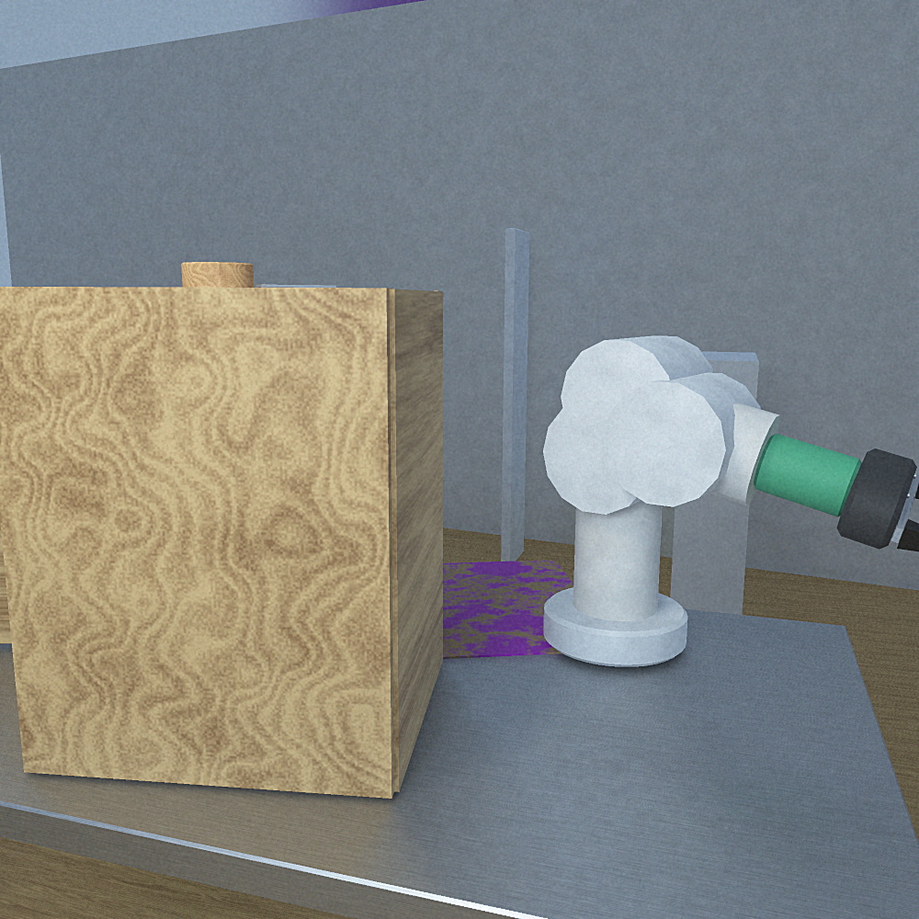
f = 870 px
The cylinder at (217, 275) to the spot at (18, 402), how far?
6.7 inches
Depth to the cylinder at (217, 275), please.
26.0 inches
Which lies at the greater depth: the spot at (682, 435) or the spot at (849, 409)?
the spot at (849, 409)
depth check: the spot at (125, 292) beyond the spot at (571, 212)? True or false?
false
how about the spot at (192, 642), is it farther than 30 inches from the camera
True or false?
false
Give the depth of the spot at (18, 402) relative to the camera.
22.7 inches
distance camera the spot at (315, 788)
23.7 inches
